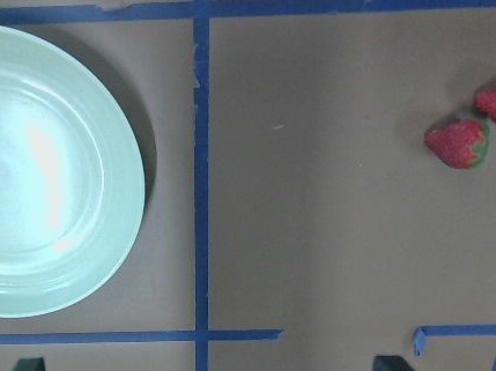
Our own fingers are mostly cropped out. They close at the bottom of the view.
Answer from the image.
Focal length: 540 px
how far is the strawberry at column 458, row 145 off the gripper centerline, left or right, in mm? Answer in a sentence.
The lateral move that lines the hand up with the strawberry at column 458, row 145 is 162 millimetres right.
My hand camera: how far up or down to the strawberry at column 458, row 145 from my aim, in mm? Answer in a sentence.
In the gripper frame, the vertical correction needed to align with the strawberry at column 458, row 145 is 59 millimetres up.
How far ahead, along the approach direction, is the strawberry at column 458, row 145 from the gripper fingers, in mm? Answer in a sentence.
The fingertips would come level with the strawberry at column 458, row 145 after a forward move of 193 millimetres.
